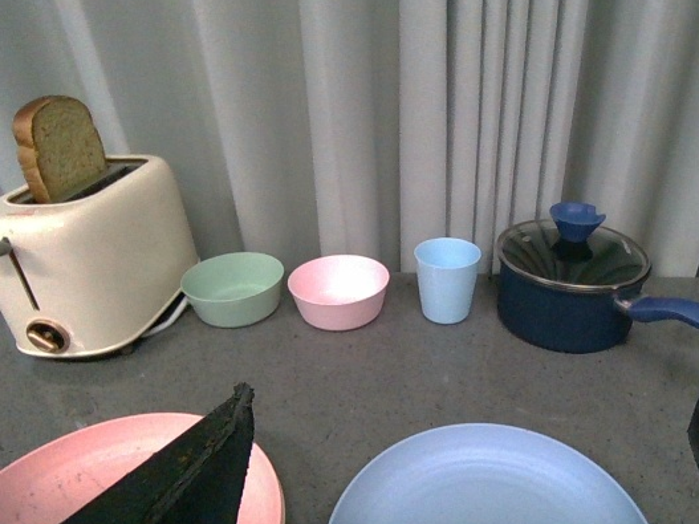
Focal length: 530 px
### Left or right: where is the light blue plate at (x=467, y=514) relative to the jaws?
right

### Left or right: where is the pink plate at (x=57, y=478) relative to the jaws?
left

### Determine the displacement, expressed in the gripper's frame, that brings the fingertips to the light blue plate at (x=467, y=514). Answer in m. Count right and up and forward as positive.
(0.023, -0.271, 0.181)

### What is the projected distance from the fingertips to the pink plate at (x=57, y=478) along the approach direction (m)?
0.194

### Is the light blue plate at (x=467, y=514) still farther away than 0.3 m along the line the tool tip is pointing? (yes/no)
No.

